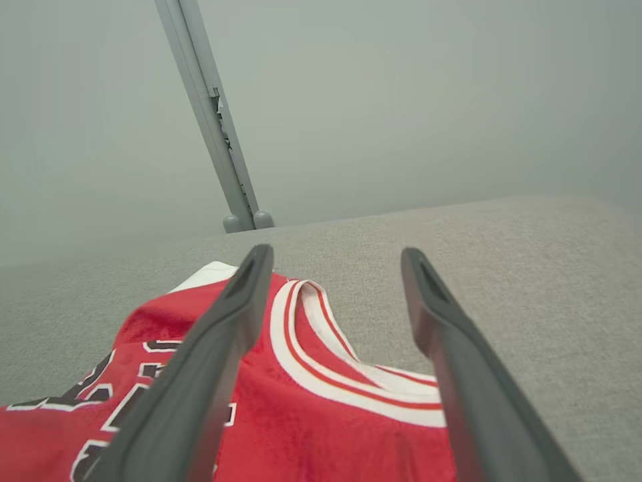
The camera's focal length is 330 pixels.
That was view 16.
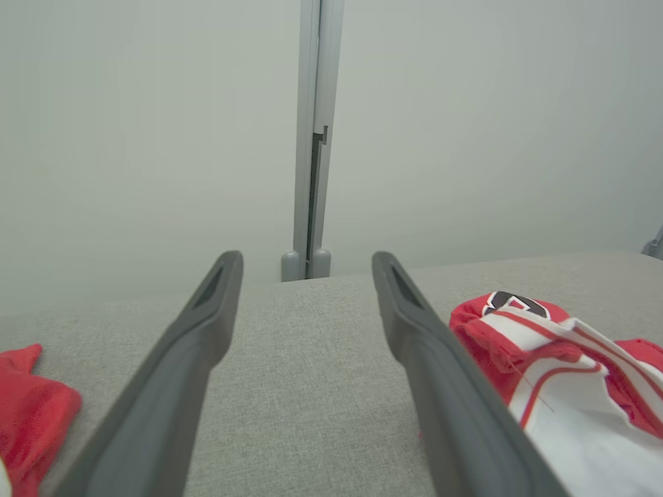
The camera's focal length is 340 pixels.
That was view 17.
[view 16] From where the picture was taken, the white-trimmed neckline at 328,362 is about 21.9 cm away.
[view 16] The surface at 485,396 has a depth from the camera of 6.0 cm.
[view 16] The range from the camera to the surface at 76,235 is 79.1 cm.
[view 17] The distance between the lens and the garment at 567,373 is 18.9 cm.
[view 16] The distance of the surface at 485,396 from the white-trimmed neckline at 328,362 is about 16.9 cm.
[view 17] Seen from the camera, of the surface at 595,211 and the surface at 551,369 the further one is the surface at 595,211.
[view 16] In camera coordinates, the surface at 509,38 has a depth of 52.5 cm.
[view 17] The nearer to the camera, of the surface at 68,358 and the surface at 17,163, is the surface at 68,358.
